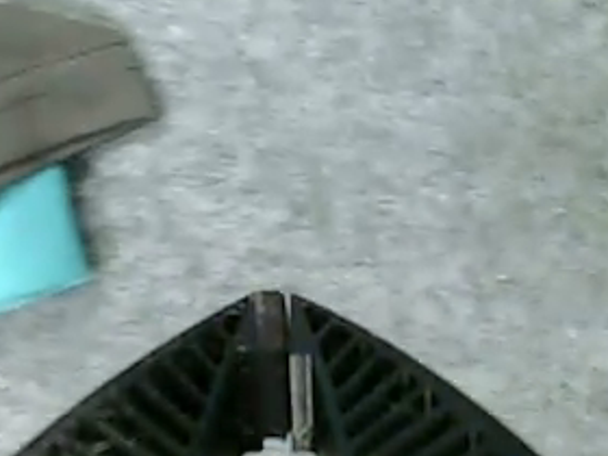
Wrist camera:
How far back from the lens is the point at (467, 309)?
~0.229 m.
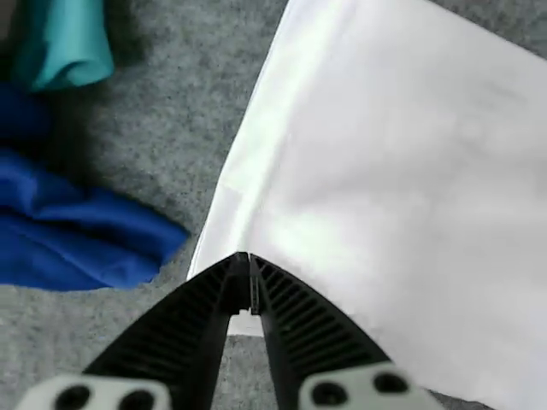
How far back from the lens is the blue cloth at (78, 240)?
~0.128 m.
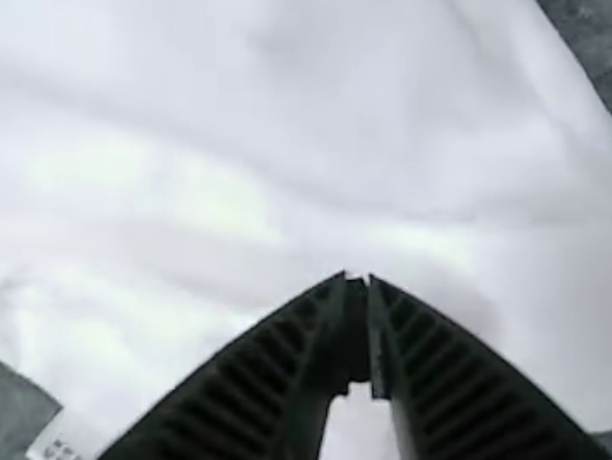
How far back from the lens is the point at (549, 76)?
~0.161 m.
